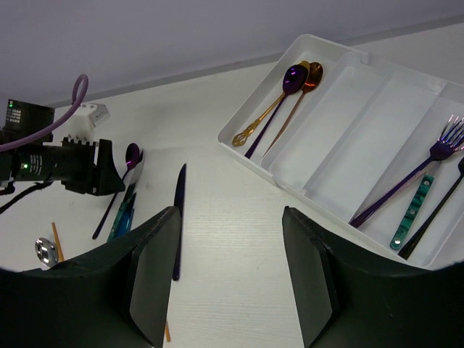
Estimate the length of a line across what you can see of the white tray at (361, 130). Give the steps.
Real size: about 29.0 cm
Opposite edges: (257, 89), (415, 166)
Apparent size = sqrt((415 - 257)^2 + (166 - 89)^2) = 176 px
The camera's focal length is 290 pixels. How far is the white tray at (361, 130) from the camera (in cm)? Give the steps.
Depth = focal length * real size / apparent size = 290 * 29.0 / 176 = 47.8 cm
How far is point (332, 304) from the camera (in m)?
0.073
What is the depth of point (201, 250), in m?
0.475
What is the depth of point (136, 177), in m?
0.582
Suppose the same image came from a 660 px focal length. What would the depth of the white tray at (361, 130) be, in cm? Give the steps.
Depth = focal length * real size / apparent size = 660 * 29.0 / 176 = 108.8 cm
